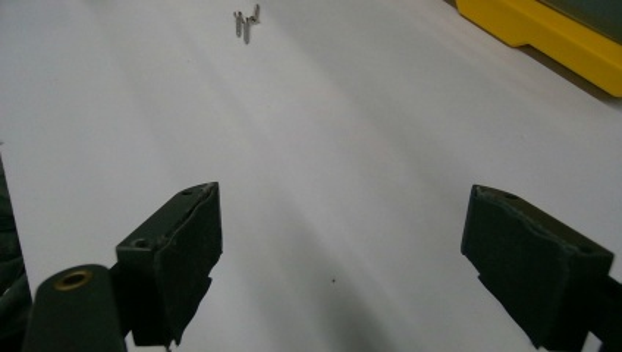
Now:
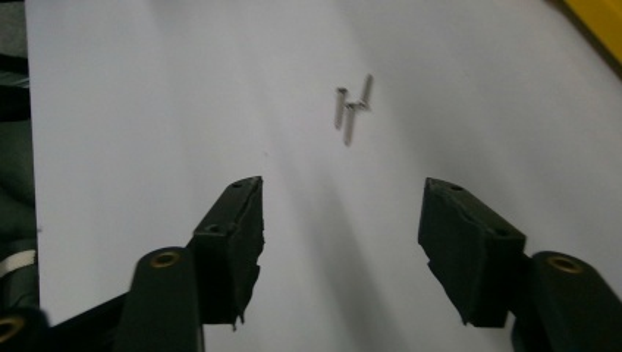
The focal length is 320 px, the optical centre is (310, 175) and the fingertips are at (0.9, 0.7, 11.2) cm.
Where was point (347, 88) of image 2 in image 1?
[241, 11]
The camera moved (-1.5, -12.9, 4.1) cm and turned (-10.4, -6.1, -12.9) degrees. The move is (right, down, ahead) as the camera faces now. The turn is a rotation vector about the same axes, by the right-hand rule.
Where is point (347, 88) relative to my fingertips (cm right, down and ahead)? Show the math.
Match in image 1: (241, 11)
Lens distortion: small
Without the rotation = (241, 11) rotated by (10.4, 6.1, 12.9) degrees = (319, -77)
Disparity in y = -77 - 88 = -165 px
Pixels from centre = -77 - 175 = -252 px
Depth = (focal length · move down - pixels from centre · move ahead) / disparity = (320 · (-12.9) - (-252) · 4.1) / (-165) = (-4128 - (-1033.2)) / (-165) = -3094.8 / (-165) = 18.8 cm
Right of the camera = (x - centre x) · depth / focal length = (347 - 310) · 18.8 / 320 = 2.2 cm
Down from the camera = (y - centre y) · depth / focal length = (88 - 175) · 18.8 / 320 = -5.1 cm
Offset = (right, down, depth) - fingertips = (2.2, -5.1, 18.8) - (0.9, 0.7, 11.2) = (1.3, -5.8, 7.6) cm
Between the fingers? no
